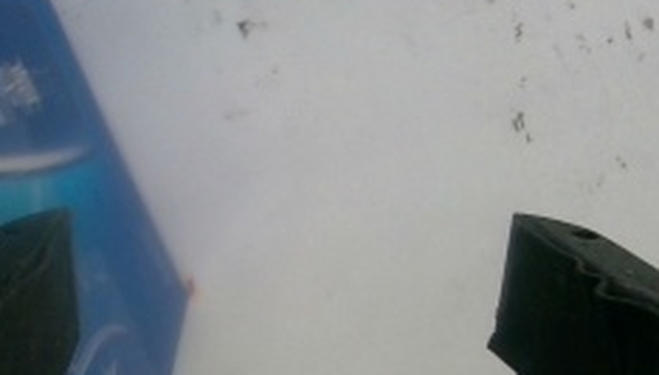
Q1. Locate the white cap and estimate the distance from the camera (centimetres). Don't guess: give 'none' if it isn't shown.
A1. none

Q2. Is the blue box further back in the scene than the spot at pixel (136,232)? Don't guess: give 'none' if it isn't shown.
A2. No.

